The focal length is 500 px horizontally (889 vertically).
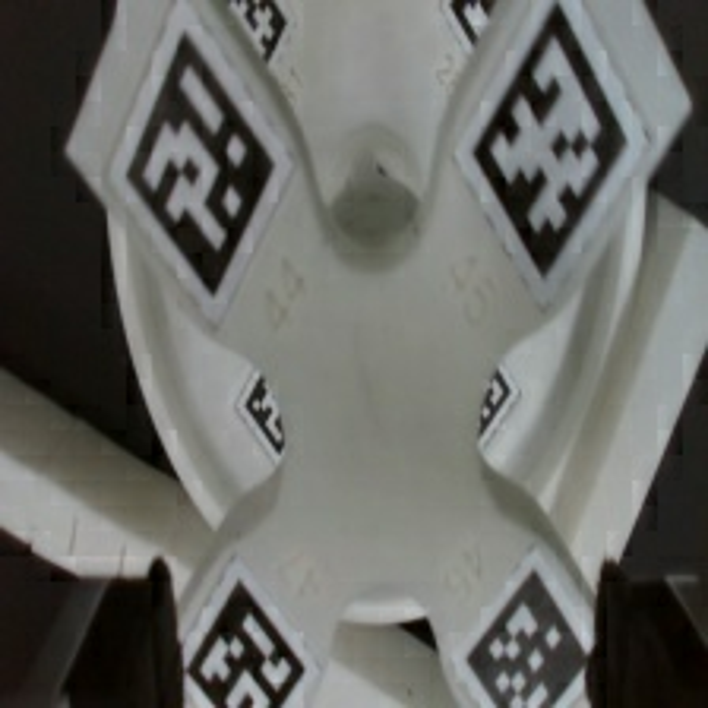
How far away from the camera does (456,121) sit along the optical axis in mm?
92

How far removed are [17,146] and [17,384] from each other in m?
0.060

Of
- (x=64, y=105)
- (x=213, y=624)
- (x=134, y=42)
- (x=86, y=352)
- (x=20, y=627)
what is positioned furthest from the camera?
(x=20, y=627)

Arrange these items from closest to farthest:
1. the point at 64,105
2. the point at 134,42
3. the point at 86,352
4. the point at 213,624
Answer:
the point at 134,42
the point at 213,624
the point at 64,105
the point at 86,352

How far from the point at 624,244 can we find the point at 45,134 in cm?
23.1

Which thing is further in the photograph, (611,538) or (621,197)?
(611,538)

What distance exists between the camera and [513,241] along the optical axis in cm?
9.5

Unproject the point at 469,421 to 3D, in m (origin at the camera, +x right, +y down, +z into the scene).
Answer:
(0.023, 0.009, 0.103)

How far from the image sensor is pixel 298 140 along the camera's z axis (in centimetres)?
9.5

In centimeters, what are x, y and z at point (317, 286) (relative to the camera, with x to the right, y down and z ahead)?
(-0.8, -0.7, 9.8)

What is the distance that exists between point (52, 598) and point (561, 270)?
0.834ft

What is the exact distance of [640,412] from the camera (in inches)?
7.64

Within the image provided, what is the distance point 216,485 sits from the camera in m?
0.222

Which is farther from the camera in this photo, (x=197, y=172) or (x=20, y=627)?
(x=20, y=627)

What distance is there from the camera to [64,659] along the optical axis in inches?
2.68

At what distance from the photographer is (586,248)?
0.313 feet

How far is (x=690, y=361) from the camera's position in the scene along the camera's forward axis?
0.189m

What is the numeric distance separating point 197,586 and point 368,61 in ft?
0.425

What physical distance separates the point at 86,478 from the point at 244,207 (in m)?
0.156

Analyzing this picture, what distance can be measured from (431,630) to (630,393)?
0.371 ft

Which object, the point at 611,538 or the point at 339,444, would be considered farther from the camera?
the point at 611,538

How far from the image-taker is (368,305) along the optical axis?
0.098 meters

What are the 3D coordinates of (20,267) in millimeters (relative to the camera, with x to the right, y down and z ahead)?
(-144, -19, 213)
